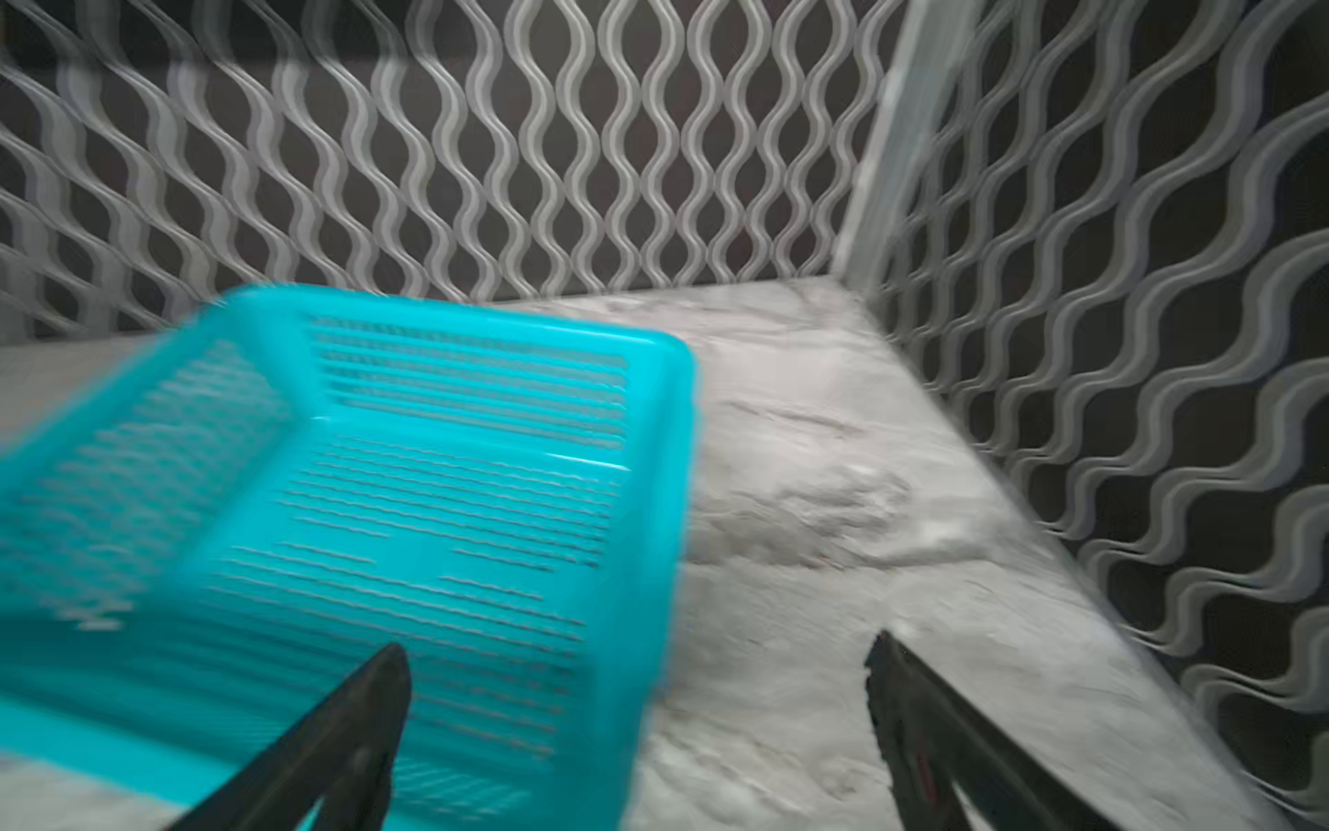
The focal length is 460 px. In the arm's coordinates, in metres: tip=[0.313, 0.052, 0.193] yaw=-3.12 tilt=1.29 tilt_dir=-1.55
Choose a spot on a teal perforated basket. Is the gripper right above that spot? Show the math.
Teal perforated basket: pixel (357, 471)
Where the gripper would land: (634, 773)
Gap right in the image ≈ -0.215 m
Gap up in the image ≈ 0.198 m
Image right, in the arm's axes = (cos(yaw), sin(yaw)) = (cos(-3.12), sin(-3.12)) = (-1.000, -0.022)
Image up, in the arm's axes = (-sin(yaw), cos(yaw)) = (0.022, -1.000)
Move = gap right · image right + gap up · image up = -0.215 · (-1.000, -0.022) + 0.198 · (0.022, -1.000) = (0.219, -0.193) m
New position = tip + move = (0.313, 0.052) + (0.219, -0.193) = (0.532, -0.141) m
Distance to move = √(0.219² + (-0.193)²) = 0.292 m
Lined up (within 0.02 m)? 0.292 ≥ 0.02, so no
